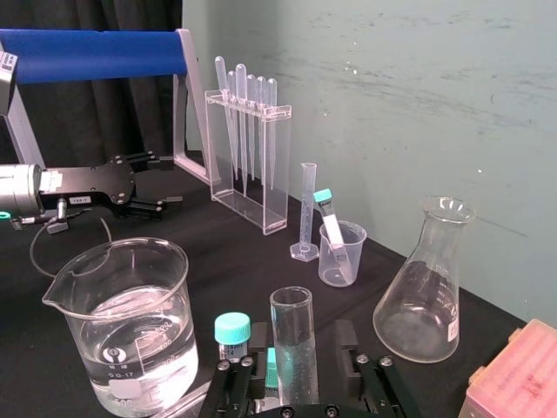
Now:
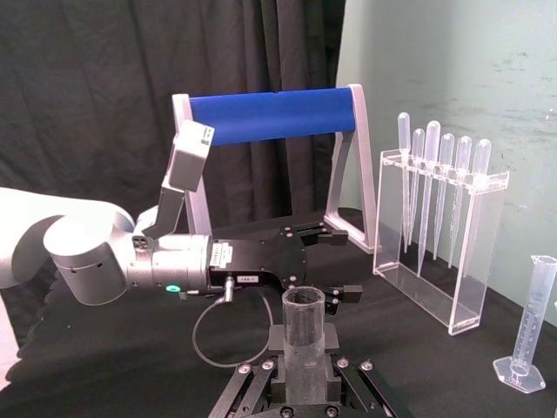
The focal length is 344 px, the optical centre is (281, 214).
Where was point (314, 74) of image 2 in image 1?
[153, 17]
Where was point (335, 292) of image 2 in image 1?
[159, 202]
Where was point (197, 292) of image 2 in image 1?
[32, 220]
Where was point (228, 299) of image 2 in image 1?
[60, 216]
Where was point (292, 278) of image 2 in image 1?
[121, 194]
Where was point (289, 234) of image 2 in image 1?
[119, 161]
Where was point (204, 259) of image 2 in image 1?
[31, 184]
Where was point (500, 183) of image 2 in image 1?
[285, 113]
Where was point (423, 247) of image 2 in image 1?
[245, 172]
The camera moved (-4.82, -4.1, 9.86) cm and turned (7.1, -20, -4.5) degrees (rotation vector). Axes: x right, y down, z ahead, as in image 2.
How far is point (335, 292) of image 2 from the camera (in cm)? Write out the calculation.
In image 1: (159, 202)
Lens distortion: small
With the camera's turn undone = (159, 202) rotated by (-7.1, 20, 4.5) degrees = (283, 240)
Disparity in x = 283 - 335 = -52 px
Pixels from centre = 283 - 281 = 2 px
Depth = (focal length · move right - pixels from centre · move ahead) / disparity = (344 · (-4.82) - 2 · 9.86) / (-52) = (-1658.08 - 19.72) / (-52) = -1677.8 / (-52) = 32.3 cm
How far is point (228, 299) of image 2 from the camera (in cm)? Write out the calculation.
In image 1: (60, 216)
Lens distortion: small
With the camera's turn undone = (60, 216) rotated by (-7.1, 20, 4.5) degrees = (202, 245)
Disparity in y = 245 - 299 = -54 px
Pixels from centre = 245 - 214 = 31 px
Depth = (focal length · move down - pixels from centre · move ahead) / disparity = (344 · (-4.1) - 31 · 9.86) / (-54) = (-1410.4 - 305.66) / (-54) = -1716.06 / (-54) = 31.8 cm
